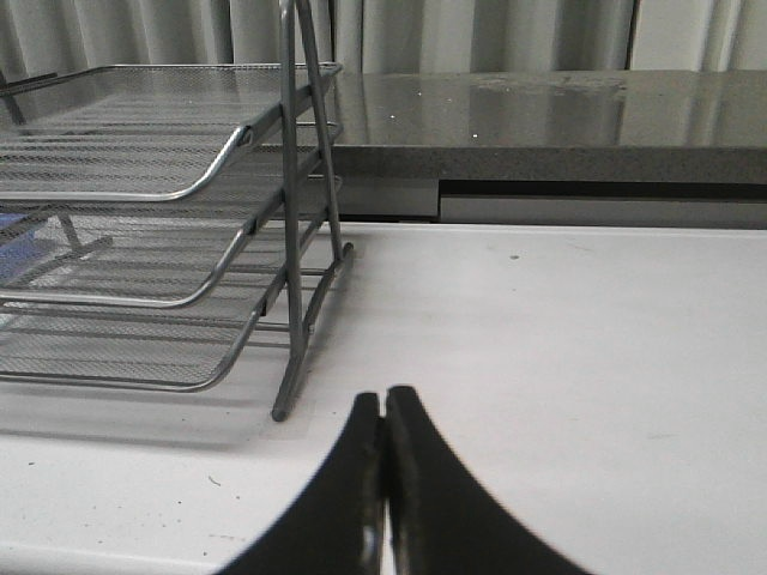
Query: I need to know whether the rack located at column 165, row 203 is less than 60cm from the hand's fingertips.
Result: yes
